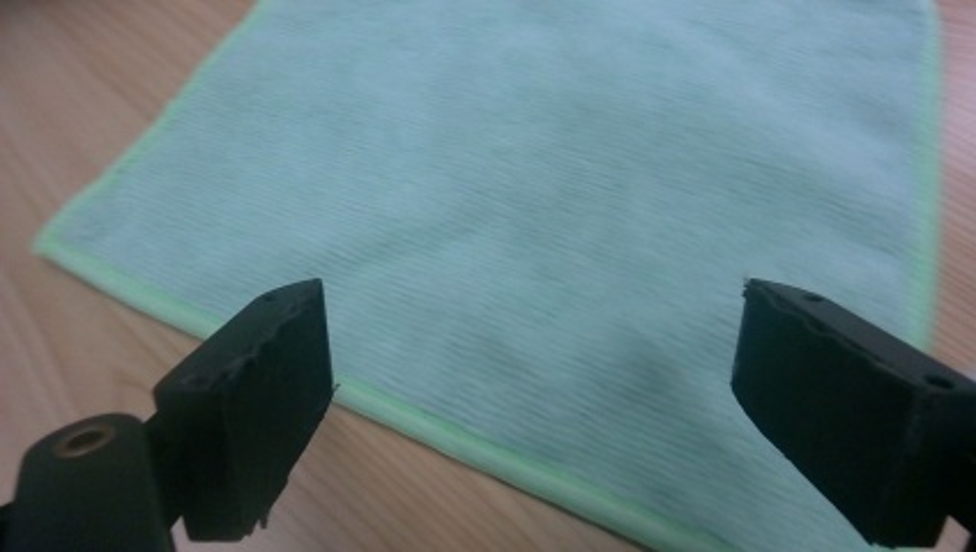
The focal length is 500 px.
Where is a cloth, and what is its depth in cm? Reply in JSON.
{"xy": [553, 196], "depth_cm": 15.6}
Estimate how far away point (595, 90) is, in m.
0.17
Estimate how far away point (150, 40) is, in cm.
20.8
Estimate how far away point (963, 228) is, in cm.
14.0
